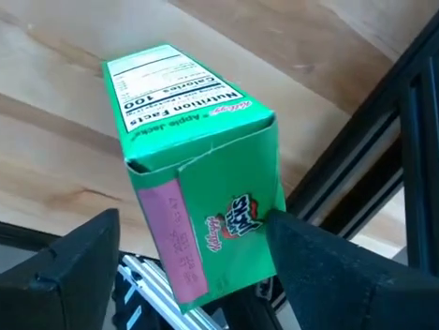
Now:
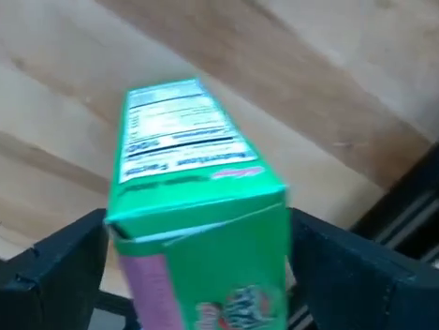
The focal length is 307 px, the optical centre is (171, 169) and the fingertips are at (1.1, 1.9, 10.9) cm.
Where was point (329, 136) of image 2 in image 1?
[288, 58]
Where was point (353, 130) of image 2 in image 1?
[312, 50]
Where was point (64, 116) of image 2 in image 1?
[6, 48]
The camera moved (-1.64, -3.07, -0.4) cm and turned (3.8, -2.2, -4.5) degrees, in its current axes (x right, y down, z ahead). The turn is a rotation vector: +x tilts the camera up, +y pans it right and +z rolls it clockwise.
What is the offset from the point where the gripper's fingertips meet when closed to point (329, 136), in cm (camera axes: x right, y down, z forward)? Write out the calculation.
Same point in image 1: (288, 58)
Lens distortion: small
Corrected for the turn = (288, 58) rotated by (-3.8, 2.2, 4.5) degrees = (307, 89)
Disparity in y = 89 − 136 = -47 px
Pixels from centre = 89 − 169 = -80 px
Depth = (focal length × move down − pixels from centre × move ahead) / disparity = (307 × (-3.07) − (-80) × (-0.4)) / (-47) = (-942.49 − 32) / (-47) = -974.49 / (-47) = 20.7 cm
Right of the camera = (x − centre x) × depth / focal length = (329 − 171) × 20.7 / 307 = 10.7 cm
Down from the camera = (y − centre y) × depth / focal length = (136 − 169) × 20.7 / 307 = -2.2 cm
Offset = (right, down, depth) − fingertips = (10.7, -2.2, 20.7) − (1.1, 1.9, 10.9) = (9.6, -4.1, 9.8) cm
Would the fingertips close on that exact spot? no
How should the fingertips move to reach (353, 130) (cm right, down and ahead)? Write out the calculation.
Same point in image 1: (312, 50)
Lens distortion: small
Corrected for the turn = (312, 50) rotated by (-3.8, 2.2, 4.5) degrees = (331, 83)
Disparity in y = 83 − 130 = -47 px
Pixels from centre = 83 − 169 = -86 px
Depth = (focal length × move down − pixels from centre × move ahead) / disparity = (307 × (-3.07) − (-86) × (-0.4)) / (-47) = (-942.49 − 34.4) / (-47) = -976.89 / (-47) = 20.8 cm
Right of the camera = (x − centre x) × depth / focal length = (353 − 171) × 20.8 / 307 = 12.3 cm
Down from the camera = (y − centre y) × depth / focal length = (130 − 169) × 20.8 / 307 = -2.6 cm
Offset = (right, down, depth) − fingertips = (12.3, -2.6, 20.8) − (1.1, 1.9, 10.9) = (11.2, -4.5, 9.9) cm
Would the fingertips close on that exact spot? no
